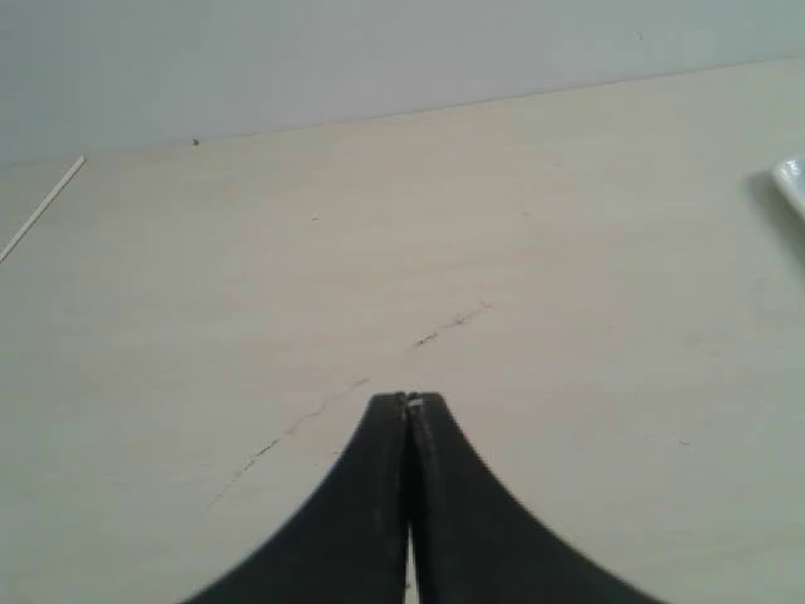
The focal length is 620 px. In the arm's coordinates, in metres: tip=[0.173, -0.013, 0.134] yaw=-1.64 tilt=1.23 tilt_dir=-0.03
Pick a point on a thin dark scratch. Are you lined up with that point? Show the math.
Thin dark scratch: pixel (447, 326)
Going straight down, the gripper lands: below the image
Gap right in the image ≈ 0.009 m
Gap up in the image ≈ 0.203 m
Image right, in the arm's axes = (cos(yaw), sin(yaw)) = (cos(-1.64), sin(-1.64)) = (-0.069, -0.998)
Image up, in the arm's axes = (-sin(yaw), cos(yaw)) = (0.998, -0.069)
Move = gap right × image right + gap up × image up = 0.009 × (-0.069, -0.998) + 0.203 × (0.998, -0.069) = (0.202, -0.023) m
Target = tip + move = (0.173, -0.013) + (0.202, -0.023) = (0.375, -0.036) m
Length of the move = √(0.202² + (-0.023)²) = 0.203 m
Lined up (within 0.02 m)? 0.203 ≥ 0.02, so no
